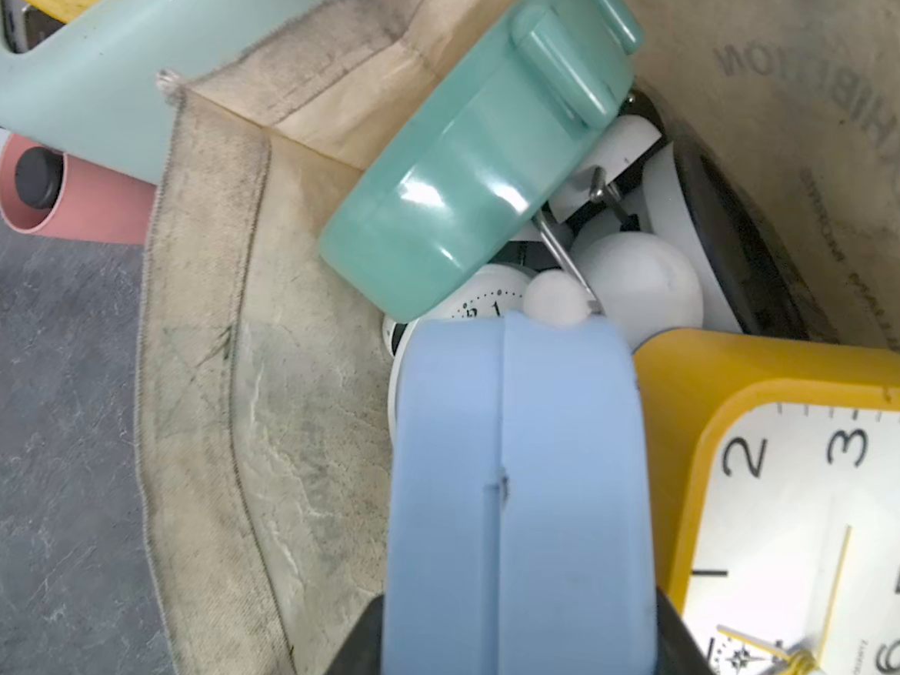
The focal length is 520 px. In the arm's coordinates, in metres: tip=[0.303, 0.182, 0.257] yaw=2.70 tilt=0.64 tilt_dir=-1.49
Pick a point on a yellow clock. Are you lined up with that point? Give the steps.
Yellow clock: pixel (853, 519)
Where the gripper would land if it went straight down: (517, 618)
Offset right in the image ≈ 0.066 m
Offset up in the image ≈ 0.010 m
Image right, in the arm's axes = (cos(yaw), sin(yaw)) = (cos(2.70), sin(2.70)) = (-0.904, 0.427)
Image up, in the arm's axes = (-sin(yaw), cos(yaw)) = (-0.427, -0.904)
Move = offset right × image right + offset up × image up = 0.066 × (-0.904, 0.427) + 0.010 × (-0.427, -0.904) = (-0.064, 0.019) m
New position = tip + move = (0.303, 0.182) + (-0.064, 0.019) = (0.239, 0.201) m
Distance to move = √((-0.064)² + 0.019²) = 0.067 m
Lined up (within 0.02 m)? 0.067 ≥ 0.02, so no
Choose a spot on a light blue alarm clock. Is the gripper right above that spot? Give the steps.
Light blue alarm clock: pixel (518, 503)
Where the gripper would land if it went straight down: (517, 618)
Offset right in the image ≈ 0.007 m
Offset up in the image ≈ 0.024 m
Image right, in the arm's axes = (cos(yaw), sin(yaw)) = (cos(2.70), sin(2.70)) = (-0.904, 0.427)
Image up, in the arm's axes = (-sin(yaw), cos(yaw)) = (-0.427, -0.904)
Move = offset right × image right + offset up × image up = 0.007 × (-0.904, 0.427) + 0.024 × (-0.427, -0.904) = (-0.017, -0.019) m
New position = tip + move = (0.303, 0.182) + (-0.017, -0.019) = (0.286, 0.163) m
Distance to move = √((-0.017)² + (-0.019)²) = 0.025 m
Lined up (within 0.02 m)? 0.025 ≥ 0.02, so no
